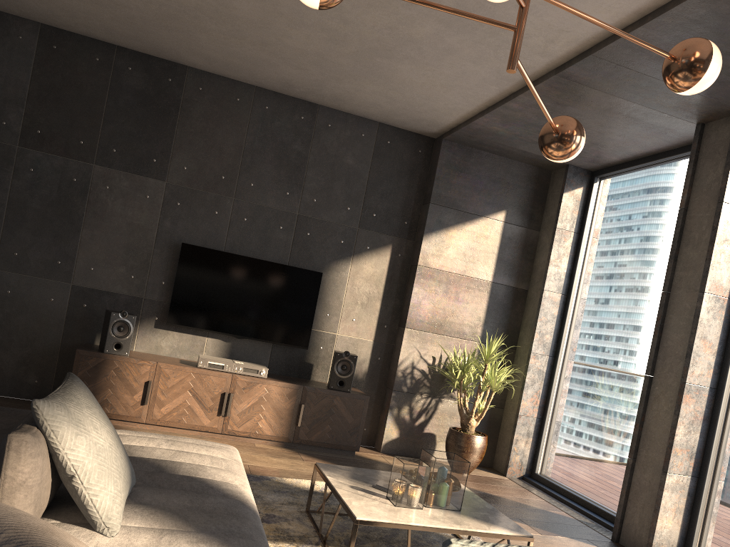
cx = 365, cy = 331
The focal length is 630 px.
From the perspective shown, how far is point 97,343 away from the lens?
212 inches

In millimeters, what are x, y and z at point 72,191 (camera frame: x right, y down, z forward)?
(-2436, -1166, 5240)

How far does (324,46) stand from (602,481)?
13.1ft

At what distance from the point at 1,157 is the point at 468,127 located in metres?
3.86

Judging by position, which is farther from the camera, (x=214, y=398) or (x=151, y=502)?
(x=214, y=398)

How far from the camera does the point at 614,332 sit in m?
5.31

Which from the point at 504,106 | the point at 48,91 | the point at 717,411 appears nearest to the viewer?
the point at 717,411

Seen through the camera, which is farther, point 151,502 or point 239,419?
point 239,419

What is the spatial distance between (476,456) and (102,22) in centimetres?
468

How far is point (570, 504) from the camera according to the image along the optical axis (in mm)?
5259

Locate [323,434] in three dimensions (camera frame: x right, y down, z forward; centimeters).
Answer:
(-36, 90, 544)

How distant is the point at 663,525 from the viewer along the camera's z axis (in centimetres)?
413

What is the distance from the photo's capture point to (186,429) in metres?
5.14

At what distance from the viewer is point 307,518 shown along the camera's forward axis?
11.8 ft

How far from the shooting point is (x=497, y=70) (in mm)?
4319

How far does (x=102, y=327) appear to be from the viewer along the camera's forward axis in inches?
212

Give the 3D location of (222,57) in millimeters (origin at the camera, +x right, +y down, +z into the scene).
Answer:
(-1151, -2207, 5070)

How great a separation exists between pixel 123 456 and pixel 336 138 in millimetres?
4232

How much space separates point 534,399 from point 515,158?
2.32 metres

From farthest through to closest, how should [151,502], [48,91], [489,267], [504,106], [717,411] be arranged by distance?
[489,267] > [48,91] > [504,106] > [717,411] > [151,502]

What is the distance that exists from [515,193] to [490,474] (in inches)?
107

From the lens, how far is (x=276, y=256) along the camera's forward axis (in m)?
5.74

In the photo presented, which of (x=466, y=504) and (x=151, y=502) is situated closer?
(x=151, y=502)
